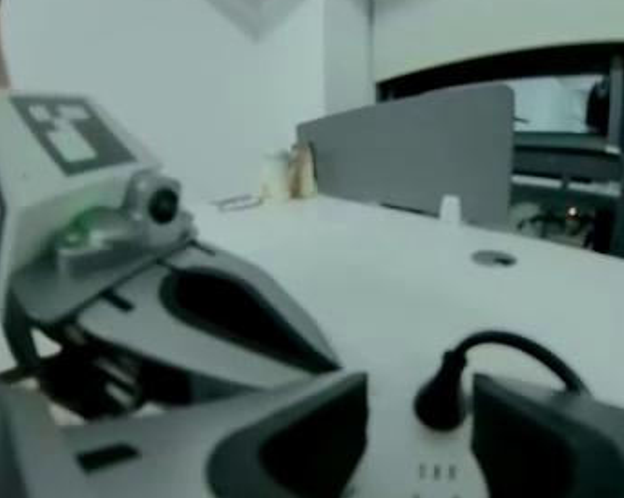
- real distance point 520,177 to point 396,51: 63.3 cm
- Euclidean point 371,267–point 376,95: 92.8 cm
- point 371,267 or point 205,46 in front: point 371,267
- distance camera to point 440,48: 66.5 cm
- distance camera to point 353,179: 75.0 cm
- measured depth of point 396,51: 82.6 cm
